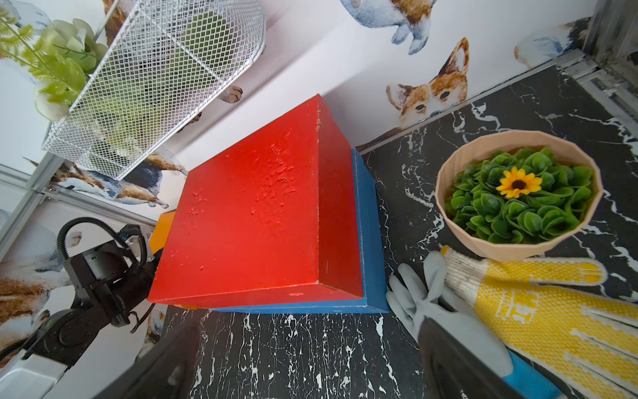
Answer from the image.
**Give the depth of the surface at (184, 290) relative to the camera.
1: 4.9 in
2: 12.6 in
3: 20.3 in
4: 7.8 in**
2

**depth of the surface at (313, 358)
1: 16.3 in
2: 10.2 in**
1

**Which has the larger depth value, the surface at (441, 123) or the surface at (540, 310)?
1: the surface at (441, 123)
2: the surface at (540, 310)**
1

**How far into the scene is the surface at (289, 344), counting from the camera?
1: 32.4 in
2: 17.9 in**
2

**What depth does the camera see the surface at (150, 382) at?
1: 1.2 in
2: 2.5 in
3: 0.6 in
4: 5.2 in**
2

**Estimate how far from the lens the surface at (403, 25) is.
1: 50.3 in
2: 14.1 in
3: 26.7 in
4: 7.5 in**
2

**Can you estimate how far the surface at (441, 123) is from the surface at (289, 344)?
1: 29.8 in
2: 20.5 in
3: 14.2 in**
2

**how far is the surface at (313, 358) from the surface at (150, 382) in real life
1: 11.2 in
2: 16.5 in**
2

